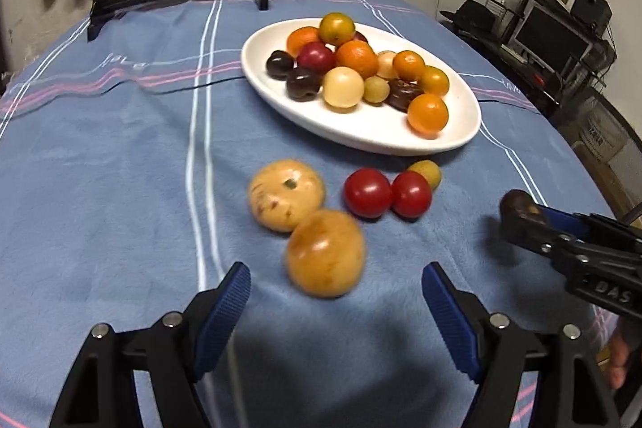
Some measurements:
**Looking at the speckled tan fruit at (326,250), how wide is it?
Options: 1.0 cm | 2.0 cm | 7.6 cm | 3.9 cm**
3.9 cm

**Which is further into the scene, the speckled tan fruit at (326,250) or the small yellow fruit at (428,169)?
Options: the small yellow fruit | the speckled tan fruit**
the small yellow fruit

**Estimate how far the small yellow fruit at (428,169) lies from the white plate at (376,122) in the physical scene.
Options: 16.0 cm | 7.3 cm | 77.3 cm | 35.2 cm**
7.3 cm

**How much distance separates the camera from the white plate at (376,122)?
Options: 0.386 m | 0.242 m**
0.242 m

